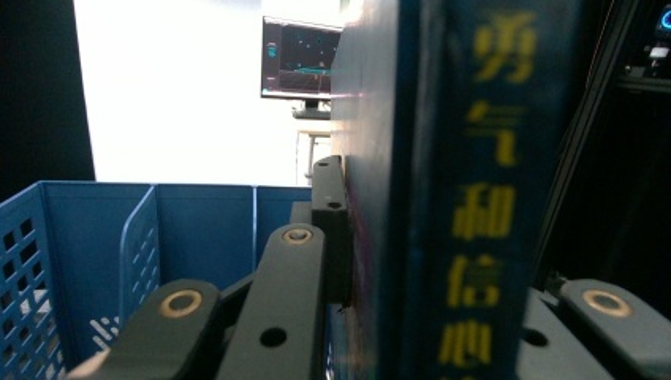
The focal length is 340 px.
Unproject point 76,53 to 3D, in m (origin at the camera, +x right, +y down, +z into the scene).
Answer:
(-0.724, -0.384, 0.953)

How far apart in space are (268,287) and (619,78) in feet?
5.083

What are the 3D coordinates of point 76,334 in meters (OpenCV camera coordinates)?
(-0.241, 0.135, 0.318)

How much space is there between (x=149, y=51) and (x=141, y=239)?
1.524m

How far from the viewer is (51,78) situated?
0.920 m

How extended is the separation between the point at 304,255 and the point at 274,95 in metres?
1.633

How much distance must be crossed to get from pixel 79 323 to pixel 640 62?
62.97 inches

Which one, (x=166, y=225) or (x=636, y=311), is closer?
(x=636, y=311)

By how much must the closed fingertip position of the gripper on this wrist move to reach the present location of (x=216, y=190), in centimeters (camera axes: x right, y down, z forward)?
(-11.3, -0.2, 18.5)

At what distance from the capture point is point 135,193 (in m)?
0.285

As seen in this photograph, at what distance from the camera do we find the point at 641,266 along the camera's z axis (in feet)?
3.967

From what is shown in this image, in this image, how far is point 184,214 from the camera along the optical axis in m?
0.298

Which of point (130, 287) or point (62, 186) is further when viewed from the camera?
point (62, 186)

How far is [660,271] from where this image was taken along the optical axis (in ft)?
3.807

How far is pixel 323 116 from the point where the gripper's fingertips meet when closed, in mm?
1620

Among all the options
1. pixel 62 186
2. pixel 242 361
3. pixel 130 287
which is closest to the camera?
pixel 242 361

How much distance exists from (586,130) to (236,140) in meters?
1.502

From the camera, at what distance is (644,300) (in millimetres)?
1208

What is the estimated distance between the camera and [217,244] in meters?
0.315

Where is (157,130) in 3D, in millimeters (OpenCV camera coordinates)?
(-828, -278, 1590)

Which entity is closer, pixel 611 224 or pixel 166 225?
pixel 166 225

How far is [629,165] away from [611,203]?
0.153 m

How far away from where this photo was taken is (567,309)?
0.063 m

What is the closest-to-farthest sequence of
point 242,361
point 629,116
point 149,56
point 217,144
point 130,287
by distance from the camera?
point 242,361 → point 130,287 → point 629,116 → point 149,56 → point 217,144

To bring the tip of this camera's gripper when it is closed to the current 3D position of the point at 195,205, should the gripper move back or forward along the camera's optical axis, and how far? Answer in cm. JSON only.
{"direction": "forward", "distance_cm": 18.6}

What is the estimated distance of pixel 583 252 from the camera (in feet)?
4.604

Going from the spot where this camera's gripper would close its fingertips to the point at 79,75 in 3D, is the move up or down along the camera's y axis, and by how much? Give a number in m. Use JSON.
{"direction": "up", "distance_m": 0.332}
